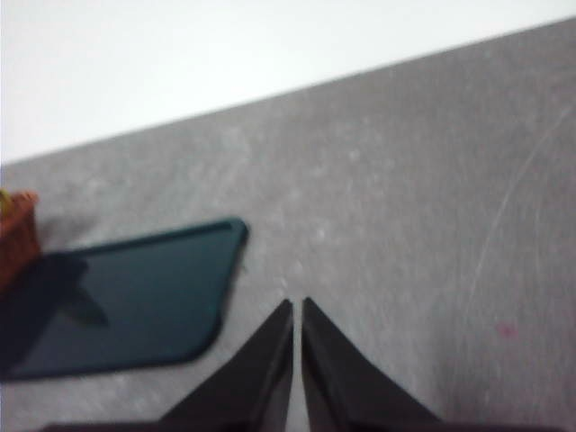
How far past the fingertips, in the pointing direction, is the dark tray located at (127, 301) in cm? Tell me briefly. About 20.1 centimeters.
Gripper needs to go left or right to reach the dark tray located at (127, 301)? Tell me briefly. Left, as far as I can tell.
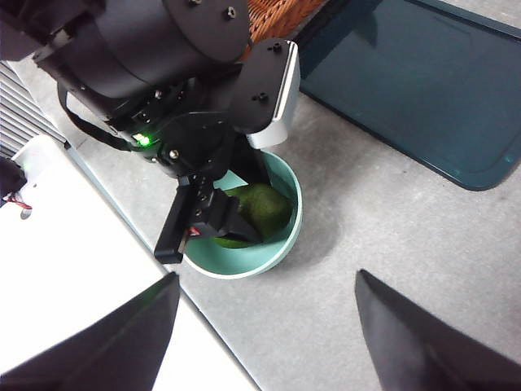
How far past the fingertips, in the pointing direction, is the dark flat tray located at (416, 81) in cm? Tell me briefly. About 27.6 centimeters.
Gripper needs to go left or right to reach the dark flat tray located at (416, 81)? Tell me briefly. Right, as far as I can tell.
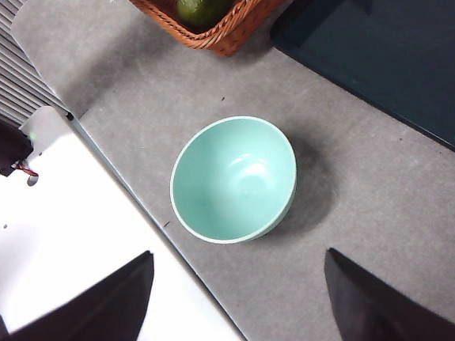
How far past the fingertips, in the pointing direction, is the avocado located at (202, 4) in cm? Tell me briefly. About 36.0 centimeters.
Gripper needs to go left or right to reach the avocado located at (202, 4)? Tell me briefly. Left, as far as I can tell.
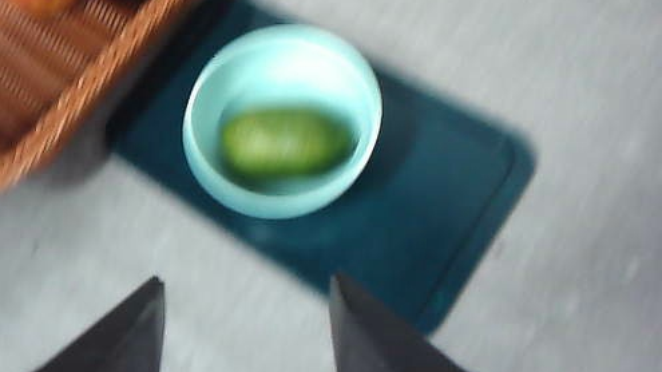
How far past the fingertips, in the pointing direction, is the avocado located at (284, 142) in cm? Tell me briefly. About 23.9 centimeters.
Gripper needs to go left or right to reach the avocado located at (284, 142)? Tell me briefly. Right, as far as I can tell.
